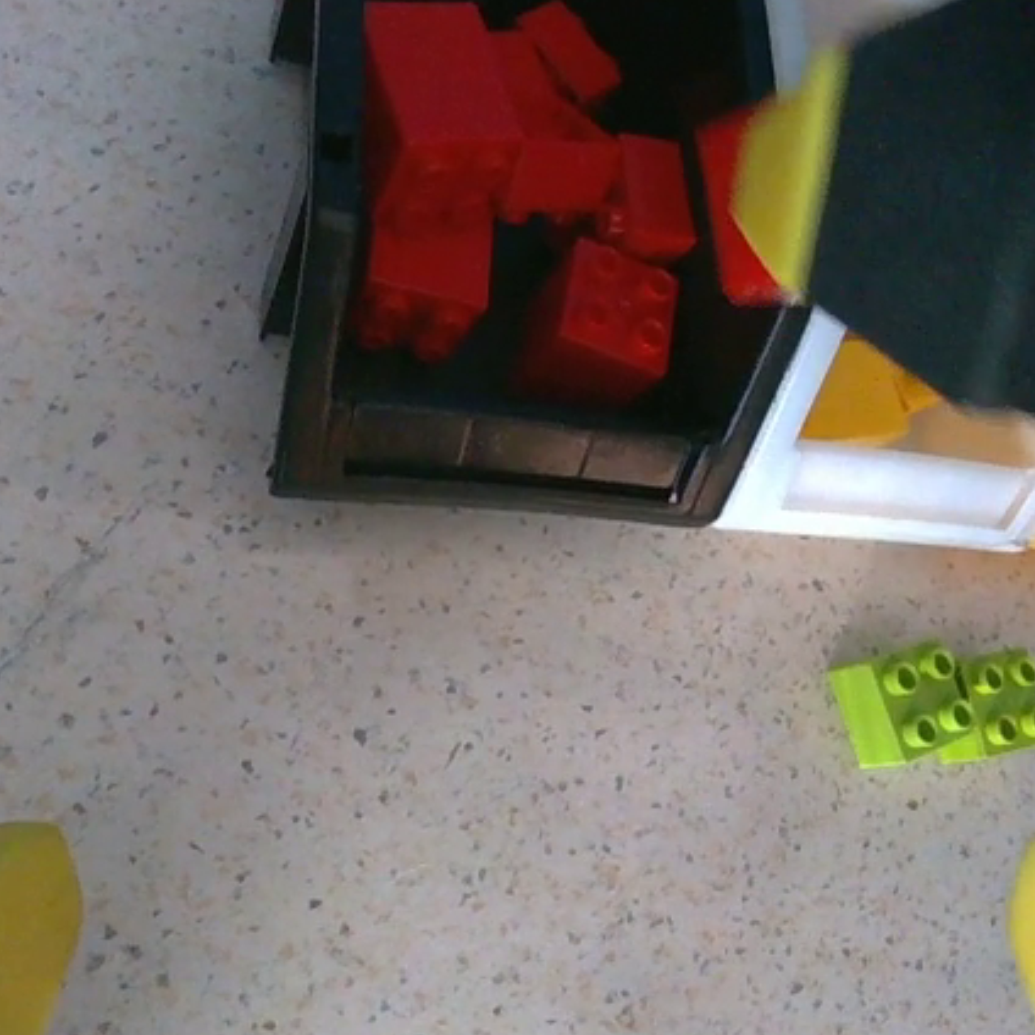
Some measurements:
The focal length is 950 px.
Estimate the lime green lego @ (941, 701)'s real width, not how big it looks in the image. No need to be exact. 4 centimetres
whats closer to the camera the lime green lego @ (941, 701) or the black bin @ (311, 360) That would be the black bin.
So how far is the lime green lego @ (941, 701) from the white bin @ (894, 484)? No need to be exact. Somewhere around 7 centimetres.
